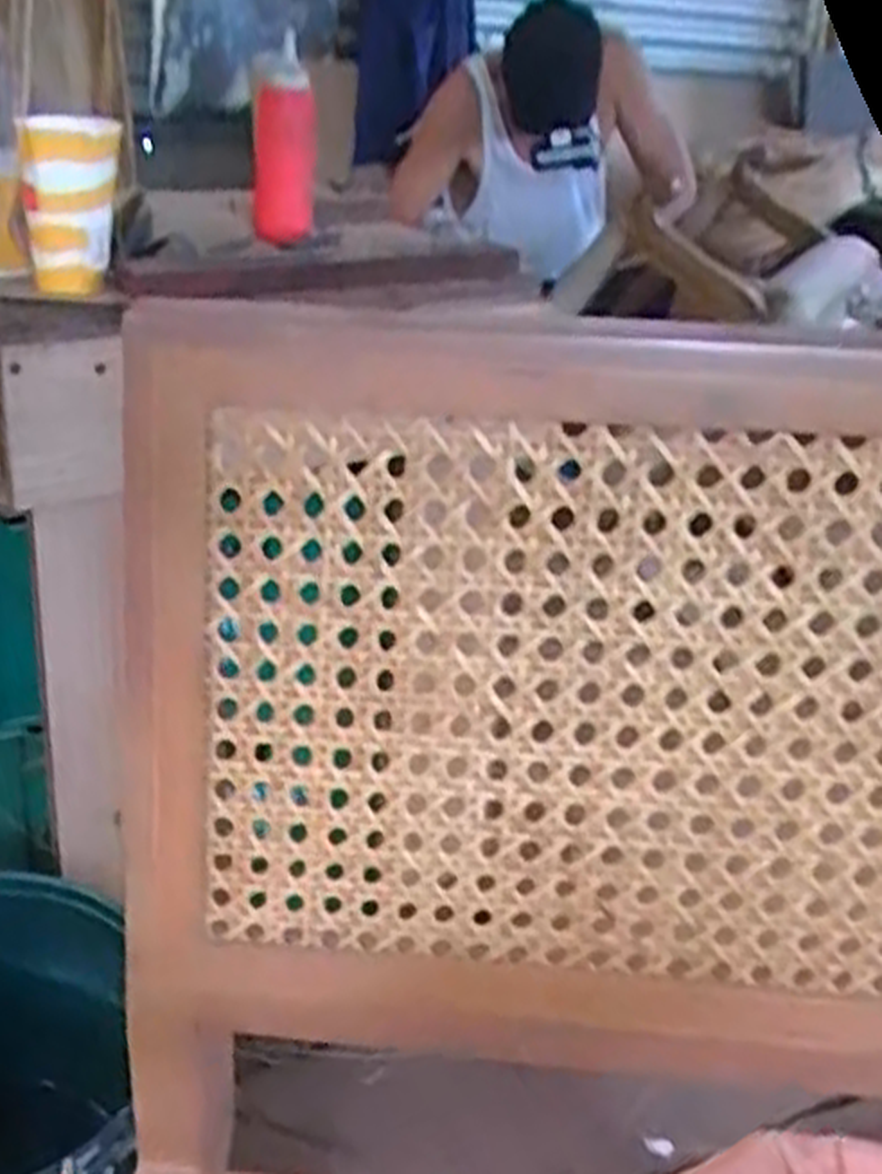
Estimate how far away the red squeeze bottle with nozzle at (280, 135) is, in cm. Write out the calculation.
Edges: (288, 26), (291, 244)
Physical span ≈ 19.5 cm
Span in the image = √((291 - 288)² + (244 - 26)²) = 218 px
Focal length ≈ 1150 px
Distance = focal length × physical span / span in the image = 1150 × 19.5 / 218 = 102.9 cm
